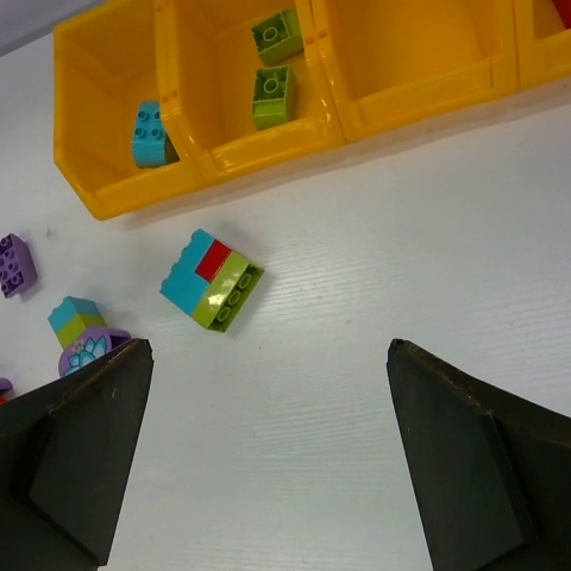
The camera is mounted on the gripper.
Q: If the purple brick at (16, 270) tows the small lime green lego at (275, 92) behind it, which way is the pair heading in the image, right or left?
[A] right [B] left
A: [B] left
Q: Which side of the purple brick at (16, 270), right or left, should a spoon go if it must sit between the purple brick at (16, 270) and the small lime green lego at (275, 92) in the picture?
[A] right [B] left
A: [A] right
